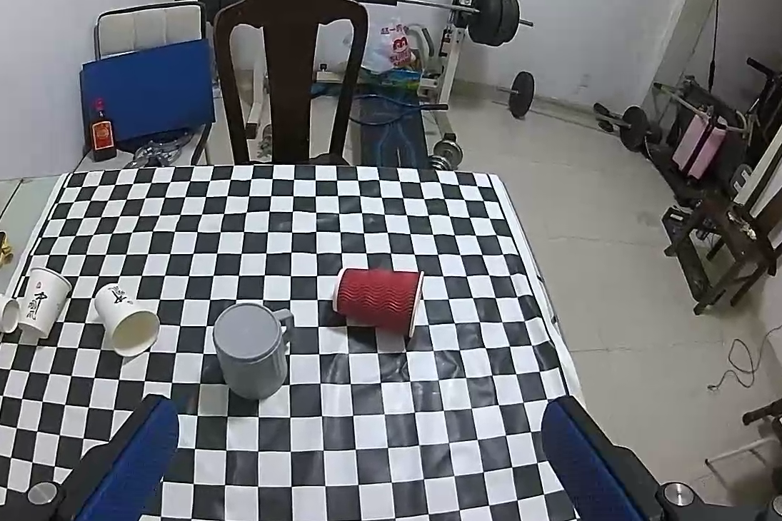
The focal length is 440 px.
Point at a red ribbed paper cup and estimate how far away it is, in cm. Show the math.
Pixel: (383, 299)
Endpoints: (335, 288), (417, 304)
Span in pixels = √((417 - 335)² + (304 - 288)²) = 84 px
True span ≈ 10.7 cm
Distance from the camera = focal length · true span / span in pixels = 440 · 10.7 / 84 = 56.0 cm
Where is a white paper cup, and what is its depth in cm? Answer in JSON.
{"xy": [130, 328], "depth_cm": 51.1}
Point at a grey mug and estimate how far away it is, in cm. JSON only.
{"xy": [253, 335], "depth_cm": 46.3}
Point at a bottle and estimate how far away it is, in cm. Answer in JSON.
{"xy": [102, 138], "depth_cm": 118.2}
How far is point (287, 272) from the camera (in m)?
0.642
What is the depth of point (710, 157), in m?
1.996
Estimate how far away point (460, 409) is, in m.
0.538
